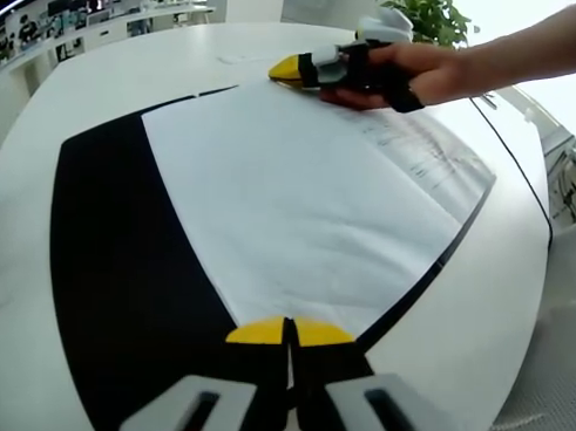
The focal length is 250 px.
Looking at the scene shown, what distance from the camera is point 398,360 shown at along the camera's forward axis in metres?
0.116

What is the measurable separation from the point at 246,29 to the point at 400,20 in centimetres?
63.7

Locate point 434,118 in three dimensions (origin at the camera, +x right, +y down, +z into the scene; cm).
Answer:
(23.5, -15.2, 32.3)

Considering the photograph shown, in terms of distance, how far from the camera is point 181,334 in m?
0.111

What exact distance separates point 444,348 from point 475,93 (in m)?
0.241

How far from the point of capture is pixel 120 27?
1.200 metres

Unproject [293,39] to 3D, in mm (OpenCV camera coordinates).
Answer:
(17, -516, 592)

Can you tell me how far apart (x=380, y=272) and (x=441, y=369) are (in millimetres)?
81

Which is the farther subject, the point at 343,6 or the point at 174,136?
the point at 343,6

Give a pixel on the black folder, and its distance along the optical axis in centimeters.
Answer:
(112, 275), 12.1 centimeters

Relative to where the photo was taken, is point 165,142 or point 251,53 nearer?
point 165,142

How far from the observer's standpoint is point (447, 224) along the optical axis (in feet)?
0.586

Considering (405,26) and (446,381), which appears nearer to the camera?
(446,381)

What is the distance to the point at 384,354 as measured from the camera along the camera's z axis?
0.389 ft

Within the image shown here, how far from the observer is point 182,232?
0.150 meters

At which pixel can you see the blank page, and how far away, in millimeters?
(298, 205), 174 millimeters

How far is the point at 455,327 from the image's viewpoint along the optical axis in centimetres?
13.0

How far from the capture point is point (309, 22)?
2523 mm

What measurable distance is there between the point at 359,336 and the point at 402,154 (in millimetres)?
189
